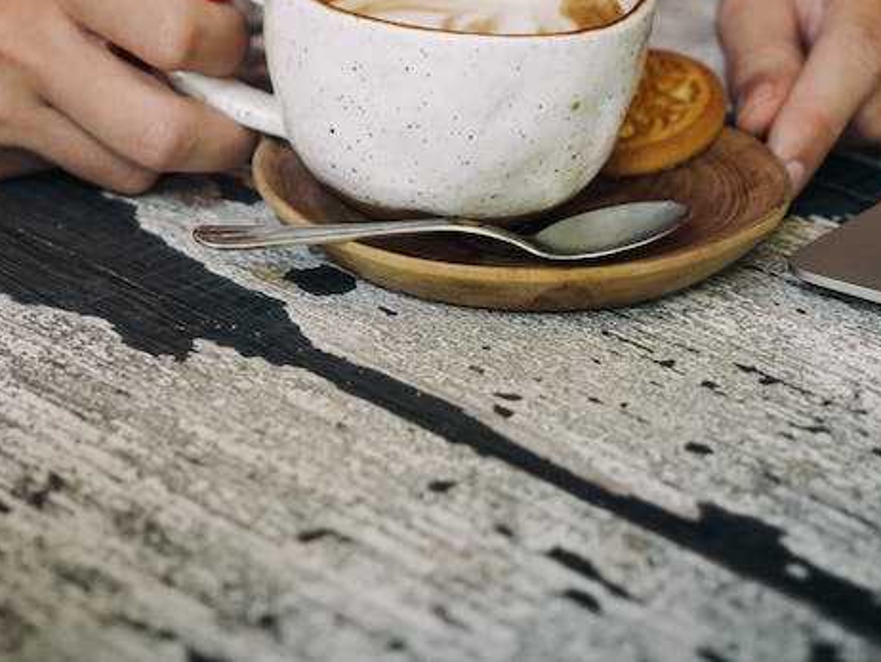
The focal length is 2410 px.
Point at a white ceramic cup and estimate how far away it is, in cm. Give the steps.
Location: (439, 60)
Endpoints: (172, 75), (637, 75)
Apparent size = 637 - 172 = 465 px
True size: about 12.4 cm
Depth = focal length * true size / apparent size = 2410 * 12.4 / 465 = 64.3 cm
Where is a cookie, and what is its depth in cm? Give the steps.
Location: (668, 115)
Endpoints: (626, 174), (704, 65)
Apparent size = sqrt((704 - 626)^2 + (174 - 65)^2) = 134 px
True size: about 3.9 cm
Depth = focal length * true size / apparent size = 2410 * 3.9 / 134 = 70.1 cm
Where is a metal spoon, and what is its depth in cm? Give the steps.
Location: (538, 243)
Endpoints: (195, 235), (683, 220)
Apparent size = sqrt((683 - 195)^2 + (235 - 220)^2) = 488 px
True size: about 13.1 cm
Depth = focal length * true size / apparent size = 2410 * 13.1 / 488 = 64.7 cm
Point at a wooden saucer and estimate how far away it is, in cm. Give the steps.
Location: (525, 283)
Endpoints: (269, 206), (784, 214)
Apparent size = sqrt((784 - 269)^2 + (214 - 206)^2) = 515 px
True size: about 13.9 cm
Depth = focal length * true size / apparent size = 2410 * 13.9 / 515 = 65.0 cm
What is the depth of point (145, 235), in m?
0.688
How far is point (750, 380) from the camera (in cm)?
61.7
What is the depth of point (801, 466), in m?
0.581
